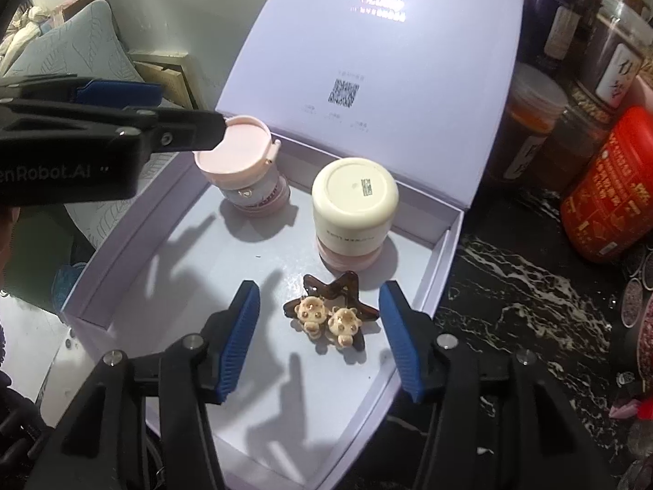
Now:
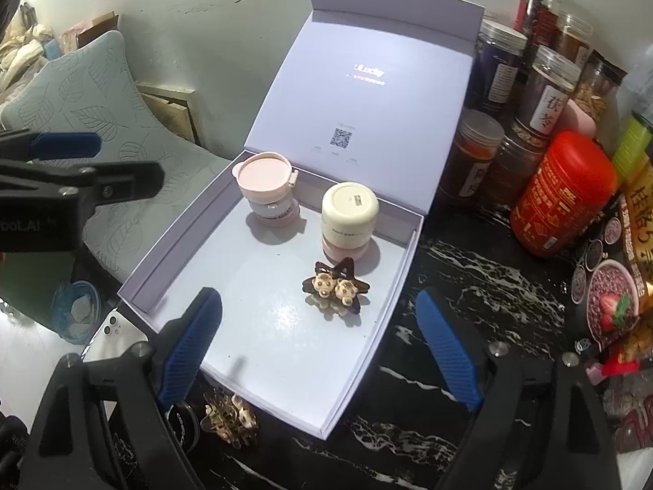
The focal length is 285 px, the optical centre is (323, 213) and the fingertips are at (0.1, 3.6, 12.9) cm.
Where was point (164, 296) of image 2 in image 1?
[120, 308]
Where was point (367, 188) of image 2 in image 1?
[380, 167]
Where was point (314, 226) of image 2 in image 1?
[308, 217]
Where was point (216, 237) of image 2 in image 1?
[182, 229]
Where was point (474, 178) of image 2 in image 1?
[525, 156]
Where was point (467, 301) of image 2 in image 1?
[508, 324]
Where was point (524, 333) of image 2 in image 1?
[568, 364]
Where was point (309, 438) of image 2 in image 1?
out of view
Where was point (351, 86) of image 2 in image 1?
[357, 23]
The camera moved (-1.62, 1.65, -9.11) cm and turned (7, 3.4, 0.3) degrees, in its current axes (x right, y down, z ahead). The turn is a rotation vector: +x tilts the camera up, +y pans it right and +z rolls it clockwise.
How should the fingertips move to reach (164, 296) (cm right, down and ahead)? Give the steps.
In image 1: (120, 308)
Lens distortion: too large to triangulate
Depth ≈ 27.0 cm
Right of the camera ≈ -17.6 cm
Down from the camera ≈ 9.3 cm
Offset = (right, down, depth) - fingertips = (-17.6, 9.3, 27.0) - (0.1, 3.6, 12.9) = (-17.7, 5.7, 14.1) cm
Is that point where the fingertips would close? no
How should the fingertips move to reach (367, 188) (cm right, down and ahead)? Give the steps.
In image 1: (380, 167)
Lens distortion: small
With the camera's turn undone = (380, 167) rotated by (-7, -3.4, -0.3) degrees = (362, 202)
Disparity in y = 202 - 188 = 14 px
Pixels from centre = 202 - 213 = -11 px
Depth = (focal length × move down - pixels from centre × move ahead) / disparity = (285 × 1.65 - (-11) × (-9.11)) / 14 = (470.25 - 100.21) / 14 = 370.04 / 14 = 26.4 cm
Right of the camera = (x - centre x) × depth / focal length = (367 - 323) × 26.4 / 285 = 4.1 cm
Down from the camera = (y - centre y) × depth / focal length = (188 - 213) × 26.4 / 285 = -2.3 cm
Offset = (right, down, depth) - fingertips = (4.1, -2.3, 26.4) - (0.1, 3.6, 12.9) = (4.0, -5.9, 13.5) cm
Is that point where the fingertips would close? no
